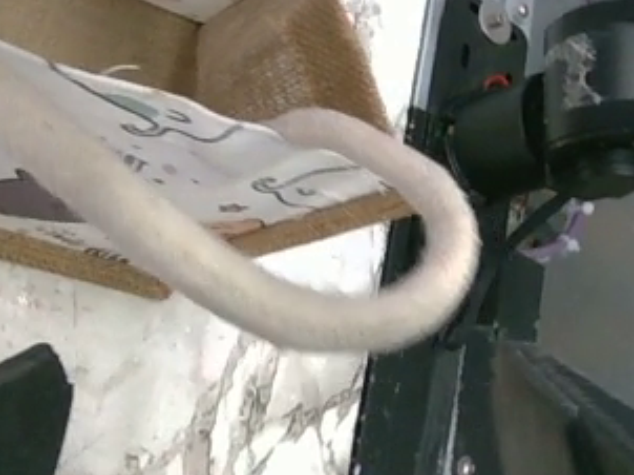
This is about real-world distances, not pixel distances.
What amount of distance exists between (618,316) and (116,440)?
37.9cm

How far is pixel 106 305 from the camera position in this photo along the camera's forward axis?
1.127 feet

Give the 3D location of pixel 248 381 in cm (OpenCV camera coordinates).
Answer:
(-3.2, 6.7, 38.1)

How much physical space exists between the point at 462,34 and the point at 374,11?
6.7cm

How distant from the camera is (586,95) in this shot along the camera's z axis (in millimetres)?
382

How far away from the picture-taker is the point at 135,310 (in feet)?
1.15

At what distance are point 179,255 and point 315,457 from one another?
0.971ft

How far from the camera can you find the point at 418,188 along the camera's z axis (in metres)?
0.18

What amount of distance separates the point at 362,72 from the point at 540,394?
141 mm

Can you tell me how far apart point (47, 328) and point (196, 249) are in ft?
0.74

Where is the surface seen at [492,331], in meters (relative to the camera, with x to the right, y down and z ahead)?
(0.103, 0.055, 0.483)

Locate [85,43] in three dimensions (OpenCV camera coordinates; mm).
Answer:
(-99, -83, 353)

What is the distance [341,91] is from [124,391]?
16.8cm

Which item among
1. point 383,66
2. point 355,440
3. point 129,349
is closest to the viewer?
point 129,349

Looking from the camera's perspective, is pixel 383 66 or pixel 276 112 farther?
pixel 383 66

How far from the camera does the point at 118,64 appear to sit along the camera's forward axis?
1.186ft

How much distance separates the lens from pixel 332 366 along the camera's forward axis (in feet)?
1.35

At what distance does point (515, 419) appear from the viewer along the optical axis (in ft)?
0.44

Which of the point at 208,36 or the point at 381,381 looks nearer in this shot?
the point at 208,36

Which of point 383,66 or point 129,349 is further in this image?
point 383,66

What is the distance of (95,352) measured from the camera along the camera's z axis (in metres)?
0.34

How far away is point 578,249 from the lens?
0.55 metres

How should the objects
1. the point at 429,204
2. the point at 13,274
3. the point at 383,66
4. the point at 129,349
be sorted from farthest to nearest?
the point at 383,66 → the point at 129,349 → the point at 13,274 → the point at 429,204
